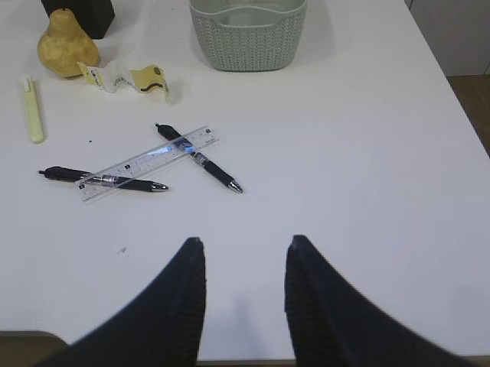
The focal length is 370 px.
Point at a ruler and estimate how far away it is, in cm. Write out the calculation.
Position in the image: (94, 186)
Edge pixels: (79, 192), (216, 134)
Span in the image = sqrt((216 - 79)**2 + (192 - 134)**2) = 149 px
Actual span ~ 16.0 cm
Depth = focal length * actual span / span in the image = 370 * 16.0 / 149 = 39.7 cm
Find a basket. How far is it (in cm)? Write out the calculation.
Position in the image: (243, 34)
Edge pixels: (197, 35), (300, 35)
Span in the image = 300 - 197 = 103 px
Actual span ~ 13.3 cm
Depth = focal length * actual span / span in the image = 370 * 13.3 / 103 = 47.8 cm
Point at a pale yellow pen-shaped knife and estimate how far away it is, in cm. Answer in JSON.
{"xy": [34, 122], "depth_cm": 46.8}
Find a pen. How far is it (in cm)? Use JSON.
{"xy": [167, 131], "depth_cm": 44.5}
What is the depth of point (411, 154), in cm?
42.2
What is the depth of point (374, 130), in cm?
44.6
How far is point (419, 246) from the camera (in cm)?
35.3
